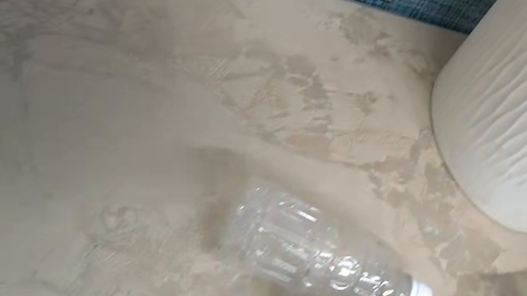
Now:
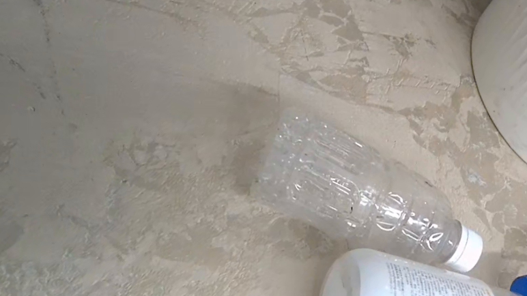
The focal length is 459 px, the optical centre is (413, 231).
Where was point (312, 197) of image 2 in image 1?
[272, 260]
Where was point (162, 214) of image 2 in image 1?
[131, 276]
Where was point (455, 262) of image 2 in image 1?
out of view
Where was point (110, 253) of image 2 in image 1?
out of view
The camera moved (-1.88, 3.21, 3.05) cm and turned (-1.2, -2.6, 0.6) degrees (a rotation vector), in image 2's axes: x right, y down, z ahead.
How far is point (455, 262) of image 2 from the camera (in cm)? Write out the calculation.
Same point in image 1: out of view, so can't triangulate
Depth ≈ 32.1 cm
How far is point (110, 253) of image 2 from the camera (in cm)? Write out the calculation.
Same point in image 1: out of view, so can't triangulate
Depth ≈ 25.4 cm
